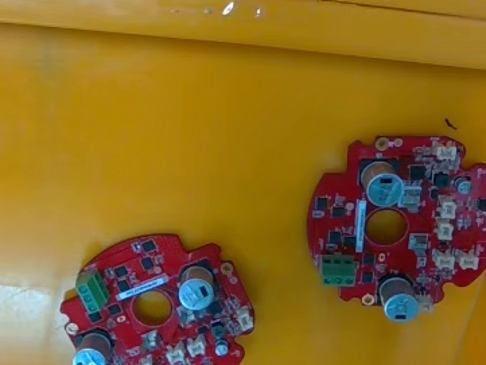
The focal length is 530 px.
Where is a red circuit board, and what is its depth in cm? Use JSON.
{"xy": [140, 354], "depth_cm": 26.4}
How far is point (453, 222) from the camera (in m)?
0.245
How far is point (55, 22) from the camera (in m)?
0.156
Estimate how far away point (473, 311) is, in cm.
28.0
